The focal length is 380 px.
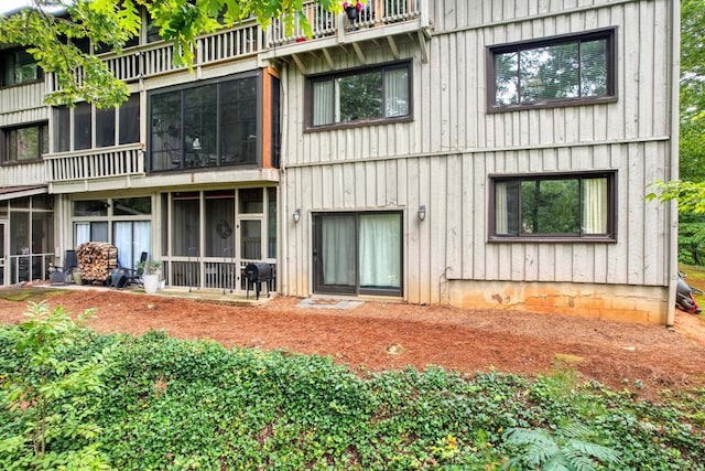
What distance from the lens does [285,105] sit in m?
9.21

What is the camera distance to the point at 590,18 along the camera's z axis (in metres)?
6.82

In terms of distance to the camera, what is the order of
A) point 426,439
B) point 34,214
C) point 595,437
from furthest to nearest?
1. point 34,214
2. point 426,439
3. point 595,437

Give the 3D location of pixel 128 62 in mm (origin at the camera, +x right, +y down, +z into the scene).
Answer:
(-6329, -4883, 10609)

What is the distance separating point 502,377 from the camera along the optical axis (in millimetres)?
3752

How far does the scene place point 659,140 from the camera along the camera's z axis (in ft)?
21.1

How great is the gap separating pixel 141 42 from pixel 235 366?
10527 millimetres

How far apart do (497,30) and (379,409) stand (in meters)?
7.37

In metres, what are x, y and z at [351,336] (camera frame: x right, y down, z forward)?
(-0.01, 1.49, 5.52)

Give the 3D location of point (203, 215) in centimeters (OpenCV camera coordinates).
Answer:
(-400, -53, 1007)

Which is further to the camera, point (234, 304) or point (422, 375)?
point (234, 304)

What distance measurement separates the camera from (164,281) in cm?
1042

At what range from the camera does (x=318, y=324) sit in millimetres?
6348

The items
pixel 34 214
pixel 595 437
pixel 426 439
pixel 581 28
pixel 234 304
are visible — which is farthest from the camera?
pixel 34 214

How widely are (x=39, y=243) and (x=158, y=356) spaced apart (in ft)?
36.0

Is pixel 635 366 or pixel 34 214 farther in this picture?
pixel 34 214

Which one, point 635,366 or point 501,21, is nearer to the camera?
point 635,366

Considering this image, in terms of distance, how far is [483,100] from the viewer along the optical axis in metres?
7.50

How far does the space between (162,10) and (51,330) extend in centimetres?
285

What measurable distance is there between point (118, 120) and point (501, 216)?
420 inches

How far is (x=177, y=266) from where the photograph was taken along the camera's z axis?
10.4m

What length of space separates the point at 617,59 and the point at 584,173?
2.05 metres

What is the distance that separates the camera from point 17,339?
3.41 meters
